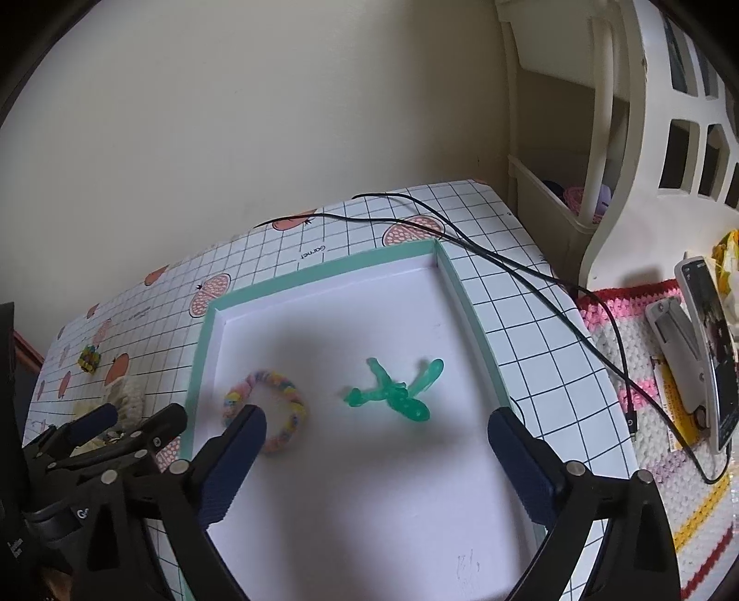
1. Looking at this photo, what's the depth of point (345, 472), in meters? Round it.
I'd say 0.16 m.
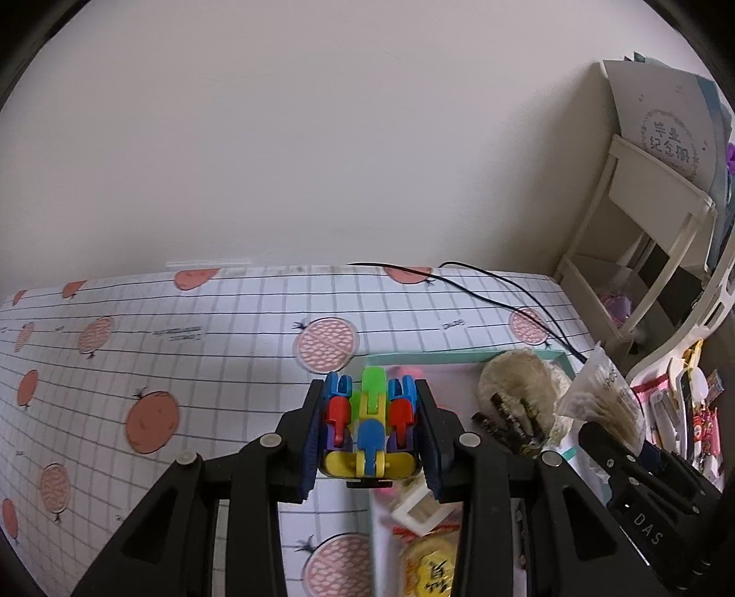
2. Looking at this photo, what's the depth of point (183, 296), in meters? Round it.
I'd say 0.29 m.
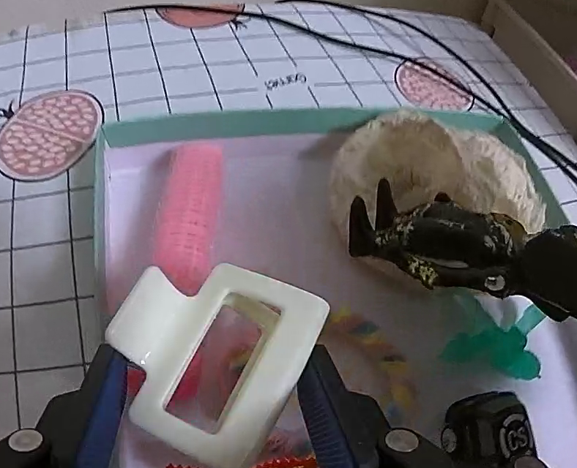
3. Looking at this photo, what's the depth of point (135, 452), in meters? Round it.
I'd say 0.16 m.
